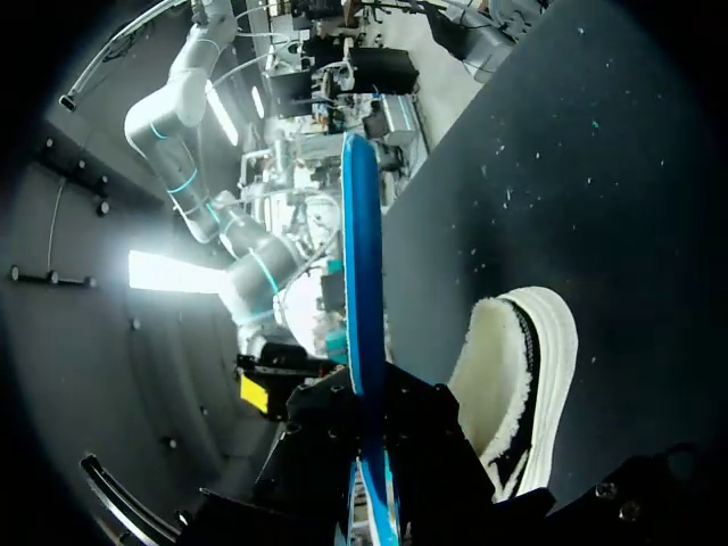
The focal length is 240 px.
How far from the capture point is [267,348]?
27.7 cm

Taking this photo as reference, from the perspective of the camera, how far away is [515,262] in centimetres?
16.8

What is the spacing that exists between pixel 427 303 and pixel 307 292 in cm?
469.1

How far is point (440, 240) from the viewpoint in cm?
29.8

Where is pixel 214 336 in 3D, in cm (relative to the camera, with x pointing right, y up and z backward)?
(-268.2, -96.6, -342.1)

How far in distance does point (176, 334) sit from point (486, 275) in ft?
11.886

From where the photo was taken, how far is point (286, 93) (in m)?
1.534

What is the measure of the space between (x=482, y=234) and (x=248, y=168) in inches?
84.79

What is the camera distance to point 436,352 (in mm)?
365

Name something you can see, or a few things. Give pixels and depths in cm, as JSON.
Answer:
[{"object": "insole", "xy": [358, 284], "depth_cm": 7.2}, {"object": "shoe", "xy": [518, 375], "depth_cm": 11.1}]

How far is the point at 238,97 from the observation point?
351.8cm

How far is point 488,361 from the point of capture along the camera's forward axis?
0.459 feet

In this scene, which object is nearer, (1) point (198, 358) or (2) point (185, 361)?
(2) point (185, 361)

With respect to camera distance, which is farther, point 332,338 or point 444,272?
point 332,338

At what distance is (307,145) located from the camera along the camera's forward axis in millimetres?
1792

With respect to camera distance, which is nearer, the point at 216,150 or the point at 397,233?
the point at 397,233

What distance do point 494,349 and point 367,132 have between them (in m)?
1.935

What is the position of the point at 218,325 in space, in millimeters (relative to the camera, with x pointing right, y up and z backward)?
(-2709, -823, -3629)
